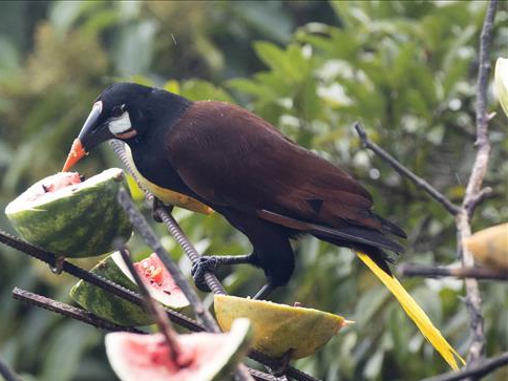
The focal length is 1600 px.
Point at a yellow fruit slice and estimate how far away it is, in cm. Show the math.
Position in the image: (279, 324)
Edges: (214, 310), (332, 336)
Size in the image = sqrt((332 - 214)^2 + (336 - 310)^2) = 121 px
Physical size ≈ 10.1 cm
Depth = focal length * physical size / size in the image = 1600 * 10.1 / 121 = 133.6 cm
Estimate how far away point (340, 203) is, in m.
1.788
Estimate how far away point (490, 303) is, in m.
1.985
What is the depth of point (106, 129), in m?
1.787
